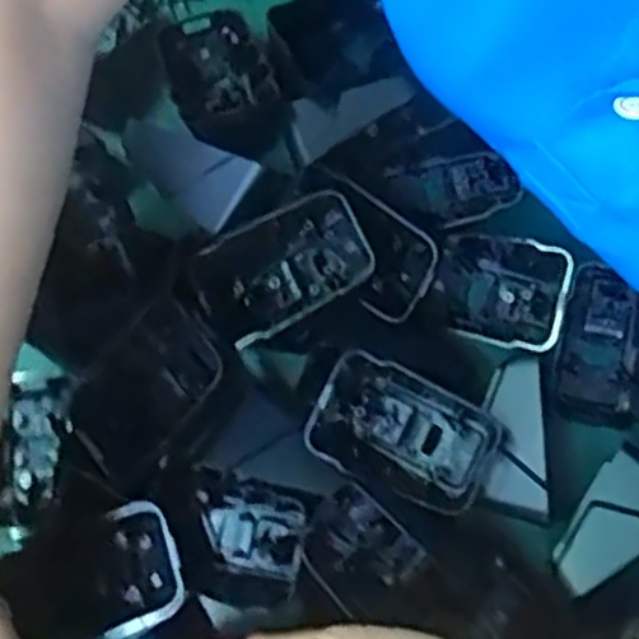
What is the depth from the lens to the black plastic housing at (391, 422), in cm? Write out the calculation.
Opposite edges: (320, 393), (487, 477)
Actual size across the view ~ 7.5 cm
Apparent size = sqrt((487 - 320)**2 + (477 - 393)**2) = 187 px
Focal length ~ 910 px
Distance from the camera = focal length * actual size / apparent size = 910 * 7.5 / 187 = 36.5 cm
